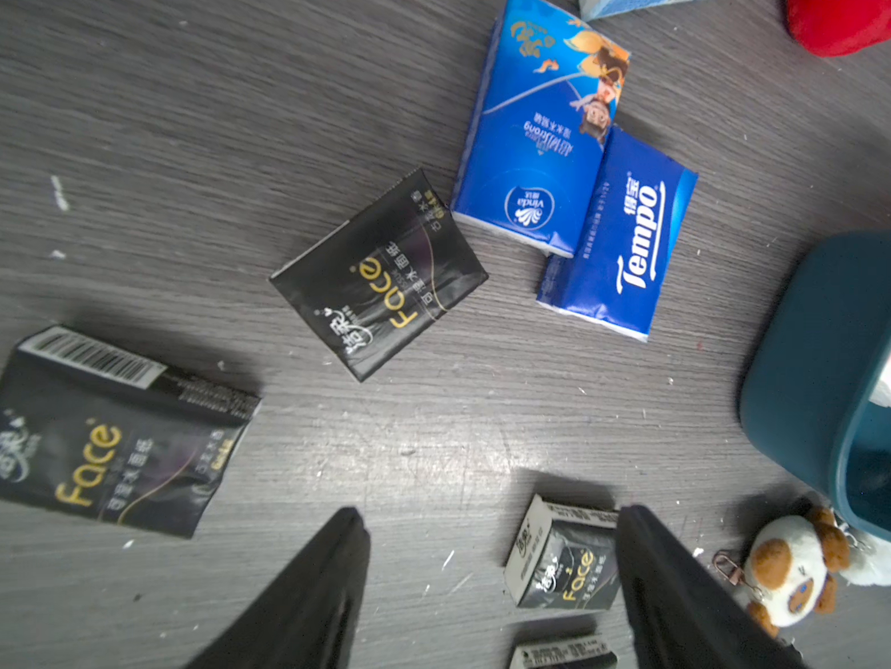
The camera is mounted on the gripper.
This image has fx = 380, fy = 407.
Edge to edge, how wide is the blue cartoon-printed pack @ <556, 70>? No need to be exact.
2 inches
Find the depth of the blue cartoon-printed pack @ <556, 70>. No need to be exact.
5 inches
